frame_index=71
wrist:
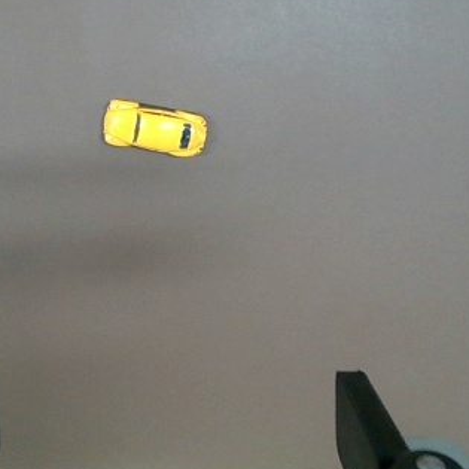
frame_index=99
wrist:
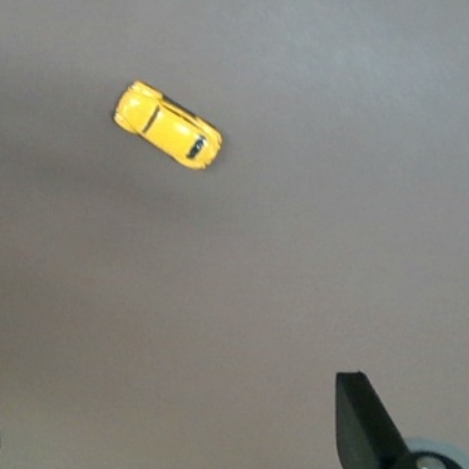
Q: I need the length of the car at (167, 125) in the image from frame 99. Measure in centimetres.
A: 10.5 centimetres
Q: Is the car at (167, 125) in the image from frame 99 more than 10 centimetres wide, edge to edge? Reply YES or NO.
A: NO
